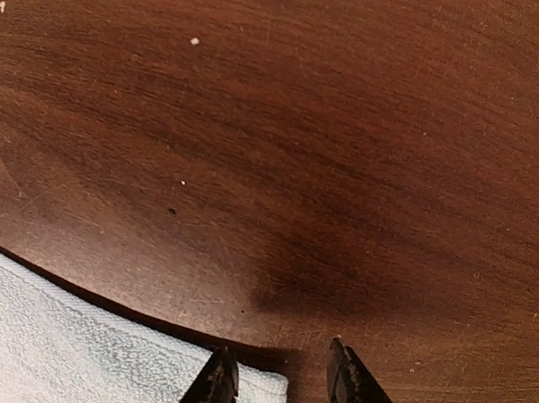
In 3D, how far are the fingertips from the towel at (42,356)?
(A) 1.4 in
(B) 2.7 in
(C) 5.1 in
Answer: C
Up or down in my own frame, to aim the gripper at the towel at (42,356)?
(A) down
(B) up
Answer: A
